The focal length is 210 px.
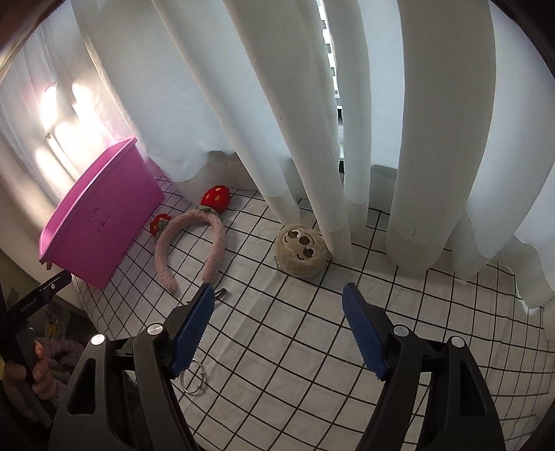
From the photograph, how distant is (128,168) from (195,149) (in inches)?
6.57

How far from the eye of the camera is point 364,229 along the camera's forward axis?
11.30 inches

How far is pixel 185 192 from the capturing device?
41.6 cm

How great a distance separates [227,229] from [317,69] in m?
0.295

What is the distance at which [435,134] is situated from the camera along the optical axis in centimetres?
11.2

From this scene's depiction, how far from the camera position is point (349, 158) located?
19.8cm

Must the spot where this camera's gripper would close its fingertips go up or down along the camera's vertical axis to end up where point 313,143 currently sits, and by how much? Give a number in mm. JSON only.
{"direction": "up", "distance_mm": 109}

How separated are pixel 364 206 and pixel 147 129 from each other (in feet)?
1.227

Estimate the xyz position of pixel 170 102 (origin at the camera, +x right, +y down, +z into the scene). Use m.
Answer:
(-0.192, -0.239, 0.288)

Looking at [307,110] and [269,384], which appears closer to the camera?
[307,110]

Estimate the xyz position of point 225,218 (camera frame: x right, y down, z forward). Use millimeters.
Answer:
(-99, -33, 384)

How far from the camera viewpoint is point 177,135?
0.328m

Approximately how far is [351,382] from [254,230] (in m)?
0.265

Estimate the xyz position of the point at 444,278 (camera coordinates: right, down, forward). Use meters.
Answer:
(0.224, 0.056, 0.221)

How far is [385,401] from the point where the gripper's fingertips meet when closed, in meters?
0.093

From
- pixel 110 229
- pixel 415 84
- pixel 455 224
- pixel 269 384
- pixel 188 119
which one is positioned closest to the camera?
pixel 415 84

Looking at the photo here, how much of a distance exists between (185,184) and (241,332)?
1.000ft

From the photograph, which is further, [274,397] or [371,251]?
[371,251]

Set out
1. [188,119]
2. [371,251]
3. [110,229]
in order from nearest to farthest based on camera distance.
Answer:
[371,251]
[188,119]
[110,229]

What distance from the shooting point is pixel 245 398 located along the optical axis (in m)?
0.202

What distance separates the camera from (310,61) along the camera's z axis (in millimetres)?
110

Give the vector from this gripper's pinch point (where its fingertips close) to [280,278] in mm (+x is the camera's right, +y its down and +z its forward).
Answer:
(1, 20, 158)

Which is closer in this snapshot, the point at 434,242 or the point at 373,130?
the point at 434,242

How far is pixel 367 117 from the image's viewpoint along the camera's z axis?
0.518 feet

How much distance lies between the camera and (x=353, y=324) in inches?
3.78

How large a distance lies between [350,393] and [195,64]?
38.3 cm

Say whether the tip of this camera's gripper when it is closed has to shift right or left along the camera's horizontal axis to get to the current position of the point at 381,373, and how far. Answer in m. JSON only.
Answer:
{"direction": "right", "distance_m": 0.036}
